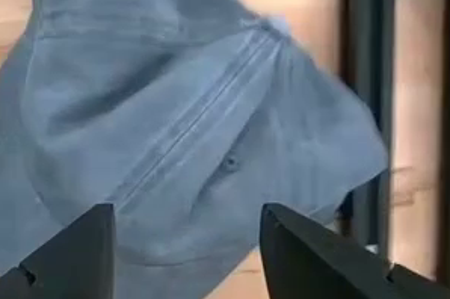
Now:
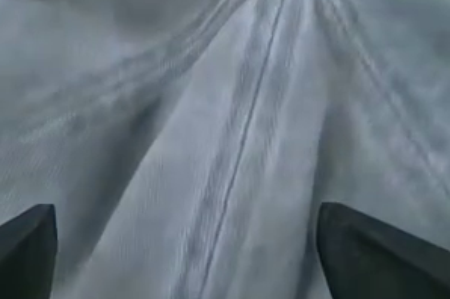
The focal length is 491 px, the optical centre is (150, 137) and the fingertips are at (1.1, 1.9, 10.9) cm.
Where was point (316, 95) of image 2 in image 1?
[259, 93]
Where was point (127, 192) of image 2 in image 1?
[144, 89]
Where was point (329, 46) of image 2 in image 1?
[274, 76]
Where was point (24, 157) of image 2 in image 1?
[112, 40]
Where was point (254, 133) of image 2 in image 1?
[228, 91]
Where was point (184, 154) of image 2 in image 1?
[189, 84]
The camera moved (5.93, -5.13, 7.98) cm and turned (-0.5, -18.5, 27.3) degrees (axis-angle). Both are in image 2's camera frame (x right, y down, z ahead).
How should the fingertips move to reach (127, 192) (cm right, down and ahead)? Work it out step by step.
In image 1: (144, 89)
Lens distortion: small
Without the rotation = (144, 89) rotated by (0.5, 18.5, -27.3) degrees = (277, 53)
Parallax in x = 277 - 127 = 150 px
Pixels from centre = 277 - 150 = 127 px
Depth = (focal length × move right - pixels from centre × move ahead) / parallax = (491 × 5.93 - 127 × 7.98) / 150 = (2911.63 - 1013.46) / 150 = 1898.17 / 150 = 12.7 cm
Right of the camera = (x - centre x) × depth / focal length = (127 - 150) × 12.7 / 491 = -0.6 cm
Down from the camera = (y - centre y) × depth / focal length = (192 - 137) × 12.7 / 491 = 1.4 cm
From the fingertips = (right, down, depth) - fingertips = (-0.6, 1.4, 12.7) - (1.1, 1.9, 10.9) = (-1.7, -0.5, 1.8) cm
Between the fingers? no
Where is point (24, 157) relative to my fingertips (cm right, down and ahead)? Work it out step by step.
In image 1: (112, 40)
Lens distortion: small
Without the rotation = (112, 40) rotated by (0.5, 18.5, -27.3) degrees = (224, 25)
Parallax in x = 224 - 24 = 200 px
Pixels from centre = 224 - 150 = 74 px
Depth = (focal length × move right - pixels from centre × move ahead) / parallax = (491 × 5.93 - 74 × 7.98) / 200 = (2911.63 - 590.52) / 200 = 2321.11 / 200 = 11.6 cm
Right of the camera = (x - centre x) × depth / focal length = (24 - 150) × 11.6 / 491 = -3.0 cm
Down from the camera = (y - centre y) × depth / focal length = (157 - 137) × 11.6 / 491 = 0.5 cm
From the fingertips = (right, down, depth) - fingertips = (-3.0, 0.5, 11.6) - (1.1, 1.9, 10.9) = (-4.1, -1.4, 0.7) cm
Between the fingers? maybe
